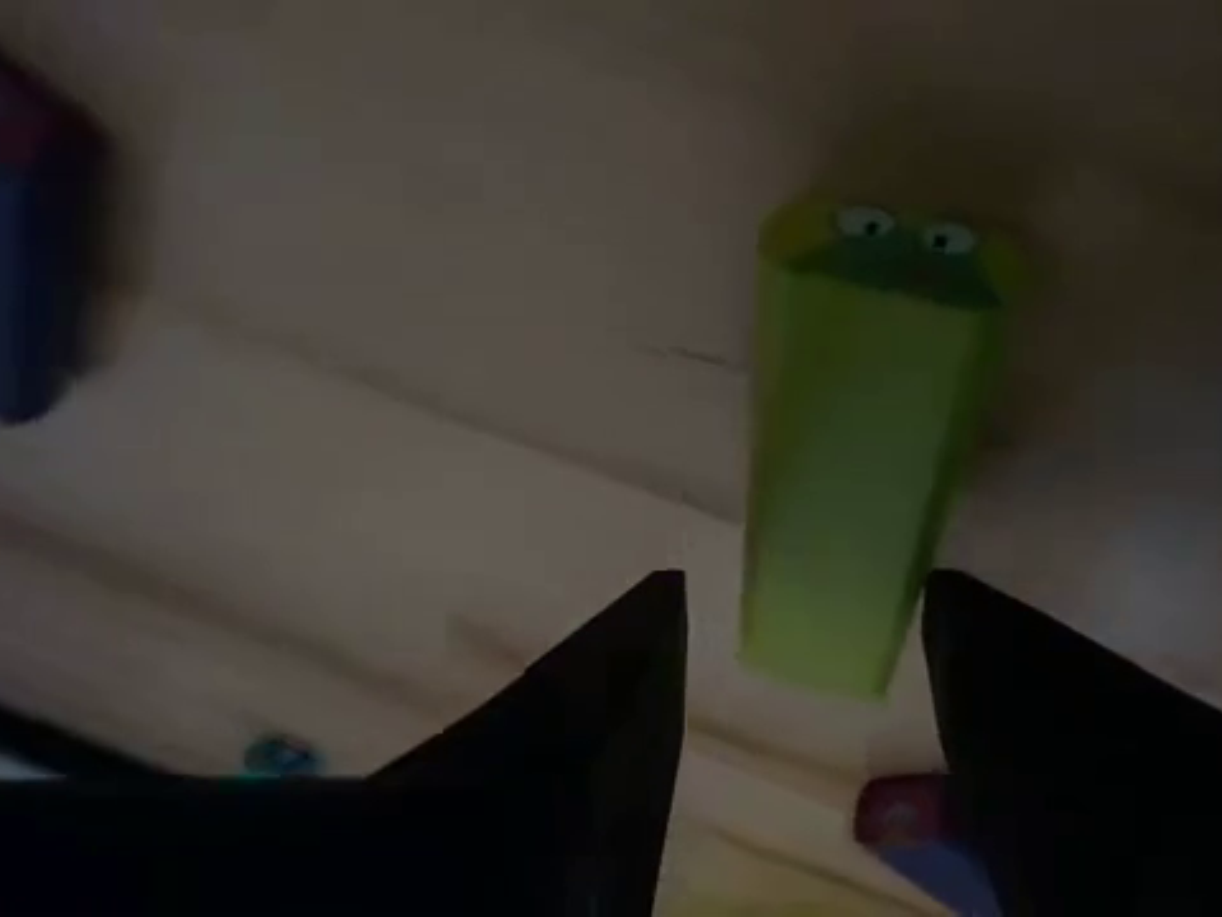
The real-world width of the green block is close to two centimetres.
